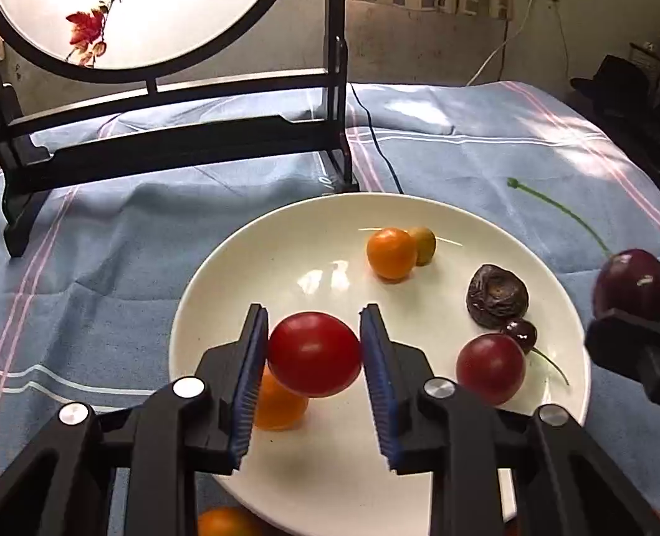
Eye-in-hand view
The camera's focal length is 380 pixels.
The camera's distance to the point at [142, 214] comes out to 32.1 cm.
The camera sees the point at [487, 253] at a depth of 27.8 cm.
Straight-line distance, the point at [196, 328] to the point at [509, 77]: 115.6 cm.
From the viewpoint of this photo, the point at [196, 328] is 21.7 cm away.
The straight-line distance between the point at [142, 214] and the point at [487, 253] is 30.0 cm.
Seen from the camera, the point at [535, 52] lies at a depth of 93.4 cm.
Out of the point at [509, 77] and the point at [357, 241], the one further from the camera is the point at [509, 77].
